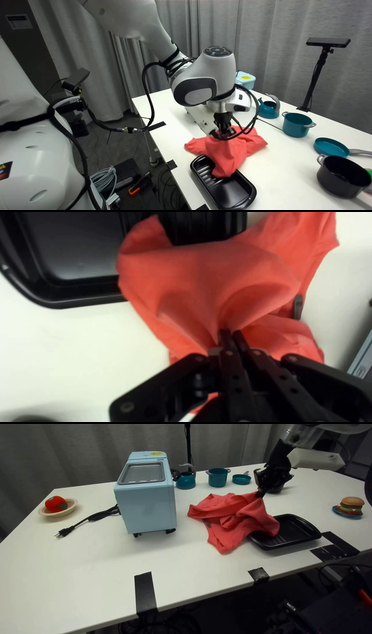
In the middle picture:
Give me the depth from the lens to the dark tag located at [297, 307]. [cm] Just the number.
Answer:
32.8
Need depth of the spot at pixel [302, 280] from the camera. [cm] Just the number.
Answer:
30.5
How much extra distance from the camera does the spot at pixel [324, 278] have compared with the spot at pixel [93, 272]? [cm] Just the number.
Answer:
5.7
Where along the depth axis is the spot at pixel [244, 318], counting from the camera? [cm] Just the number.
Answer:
16.8
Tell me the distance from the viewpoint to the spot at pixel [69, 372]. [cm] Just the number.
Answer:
33.1
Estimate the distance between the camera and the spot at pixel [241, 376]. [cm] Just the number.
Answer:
9.8
